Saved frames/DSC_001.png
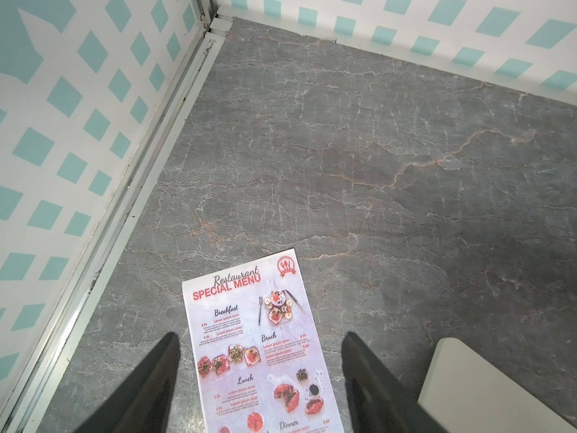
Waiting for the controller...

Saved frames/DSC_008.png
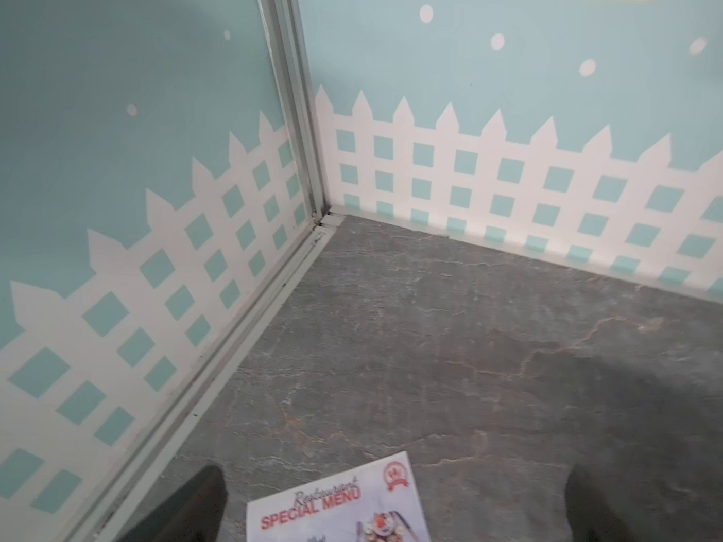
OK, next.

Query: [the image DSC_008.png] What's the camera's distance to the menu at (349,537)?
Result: 274mm
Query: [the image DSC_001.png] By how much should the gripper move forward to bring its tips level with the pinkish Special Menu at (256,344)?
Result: 114mm
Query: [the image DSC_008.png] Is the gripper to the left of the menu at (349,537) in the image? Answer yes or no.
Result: no
